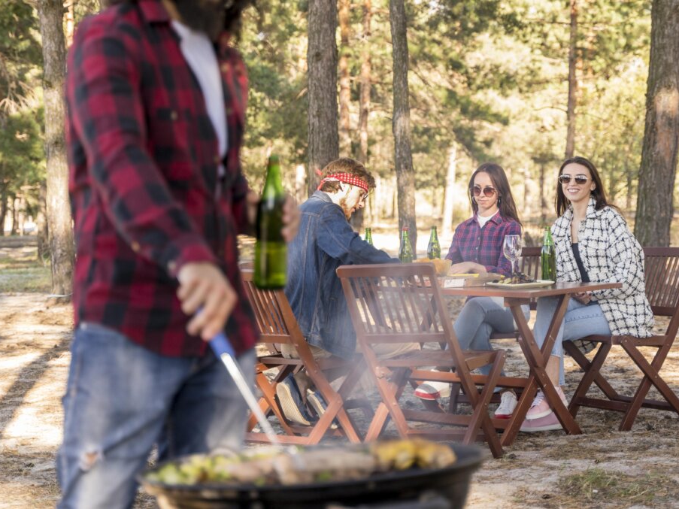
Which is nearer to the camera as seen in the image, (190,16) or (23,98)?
(190,16)

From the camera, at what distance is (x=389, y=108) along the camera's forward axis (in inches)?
1424

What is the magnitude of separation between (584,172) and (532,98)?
30640 mm

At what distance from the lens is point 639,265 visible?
648cm

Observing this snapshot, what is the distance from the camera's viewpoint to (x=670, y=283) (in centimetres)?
681

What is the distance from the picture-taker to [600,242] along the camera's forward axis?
21.9 feet

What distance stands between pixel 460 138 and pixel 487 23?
8.79 metres

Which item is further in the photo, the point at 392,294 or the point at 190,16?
the point at 392,294

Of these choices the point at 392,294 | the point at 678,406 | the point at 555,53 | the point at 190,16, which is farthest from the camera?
the point at 555,53

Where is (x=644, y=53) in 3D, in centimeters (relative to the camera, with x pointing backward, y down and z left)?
(-2885, -569, -863)

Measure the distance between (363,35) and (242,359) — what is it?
96.6 ft

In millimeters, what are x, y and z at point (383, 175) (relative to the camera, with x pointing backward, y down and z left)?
(-52126, -4027, -2263)

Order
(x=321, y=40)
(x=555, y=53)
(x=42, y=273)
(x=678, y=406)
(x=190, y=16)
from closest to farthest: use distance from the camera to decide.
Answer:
(x=190, y=16) < (x=678, y=406) < (x=321, y=40) < (x=42, y=273) < (x=555, y=53)

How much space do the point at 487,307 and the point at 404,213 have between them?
13.3 m

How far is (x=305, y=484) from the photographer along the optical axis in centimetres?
186

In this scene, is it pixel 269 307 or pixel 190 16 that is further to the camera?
pixel 269 307

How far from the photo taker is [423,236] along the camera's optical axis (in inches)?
1725

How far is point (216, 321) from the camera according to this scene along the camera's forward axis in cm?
194

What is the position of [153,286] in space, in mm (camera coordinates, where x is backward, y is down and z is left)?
(-2100, 66, 382)

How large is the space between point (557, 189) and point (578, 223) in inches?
12.2

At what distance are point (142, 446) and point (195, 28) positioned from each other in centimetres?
89

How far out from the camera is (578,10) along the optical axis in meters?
28.5

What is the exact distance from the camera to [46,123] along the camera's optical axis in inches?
594
